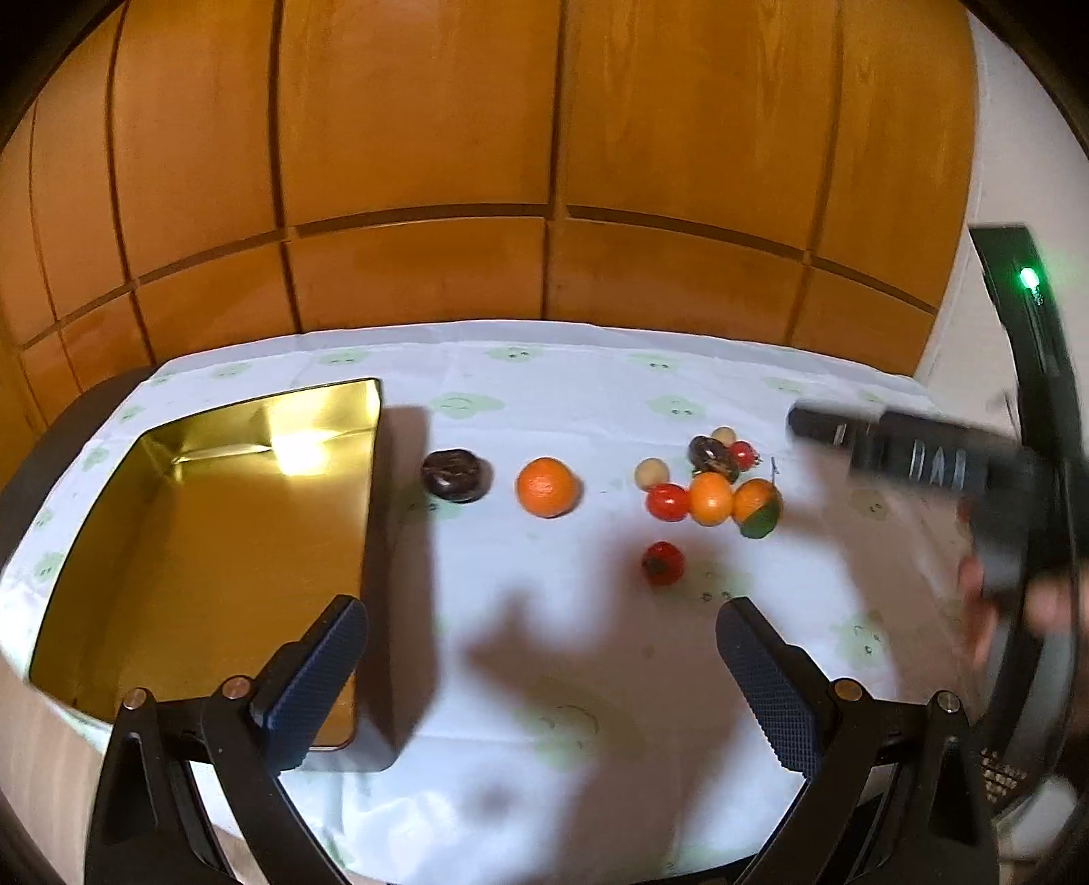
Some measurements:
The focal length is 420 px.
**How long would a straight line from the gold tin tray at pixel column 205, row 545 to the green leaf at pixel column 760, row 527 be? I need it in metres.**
Looks like 0.409 m.

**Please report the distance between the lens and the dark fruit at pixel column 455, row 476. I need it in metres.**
Somewhere near 0.270 m.

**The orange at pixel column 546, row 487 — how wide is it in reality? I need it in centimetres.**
Somewhere near 4.2 cm.

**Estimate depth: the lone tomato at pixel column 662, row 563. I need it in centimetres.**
Estimated at 23.6 cm.

